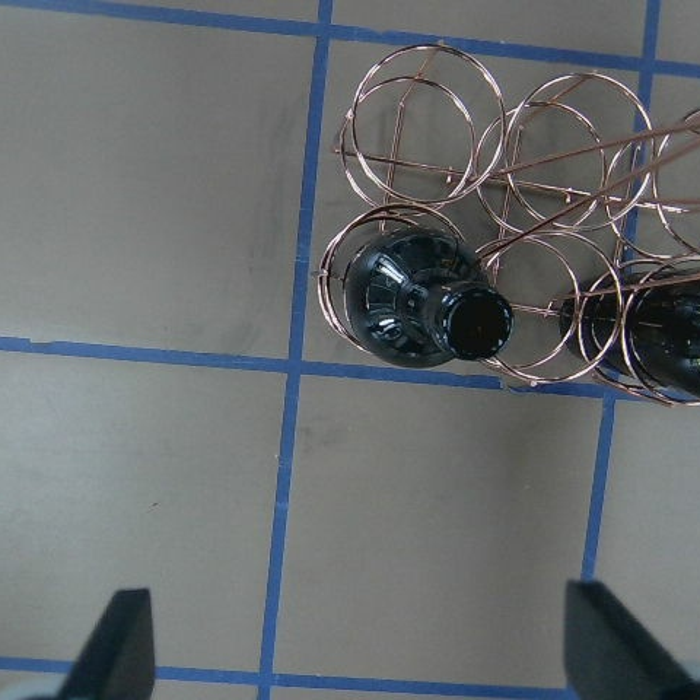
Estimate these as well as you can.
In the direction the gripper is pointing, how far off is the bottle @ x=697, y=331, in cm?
About 18 centimetres, forward only.
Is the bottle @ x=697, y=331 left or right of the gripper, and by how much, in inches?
Maybe 7 inches to the right.
